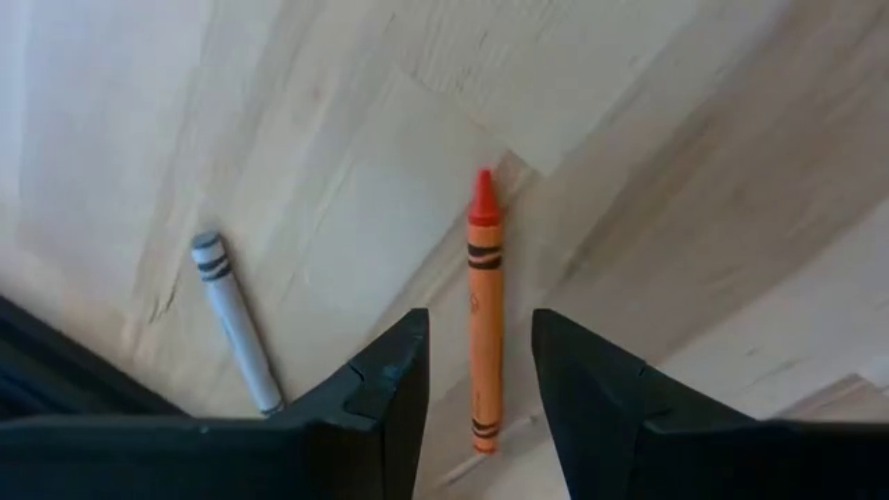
The depth of the thin orange crayon is 11.7cm.
